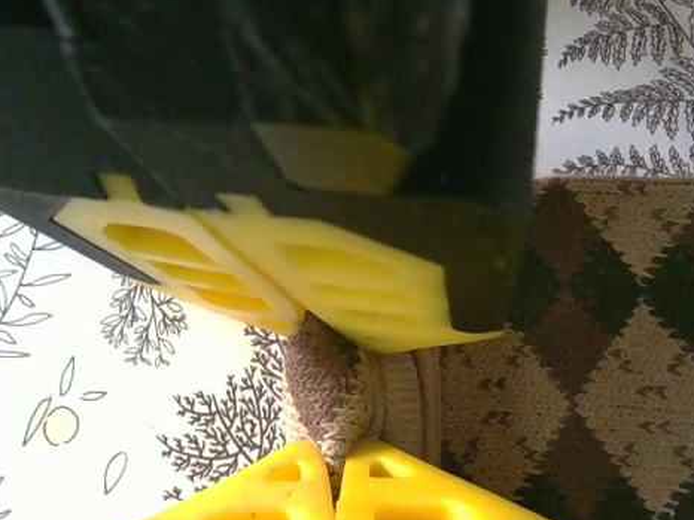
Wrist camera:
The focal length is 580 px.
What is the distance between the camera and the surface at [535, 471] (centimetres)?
10.7 cm

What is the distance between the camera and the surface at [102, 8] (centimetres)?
2.6 cm

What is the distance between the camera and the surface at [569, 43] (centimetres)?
12.5 cm

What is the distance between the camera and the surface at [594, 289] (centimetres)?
11.0 cm

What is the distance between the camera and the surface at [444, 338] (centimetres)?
7.3 cm

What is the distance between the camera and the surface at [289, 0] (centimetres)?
2.4 cm

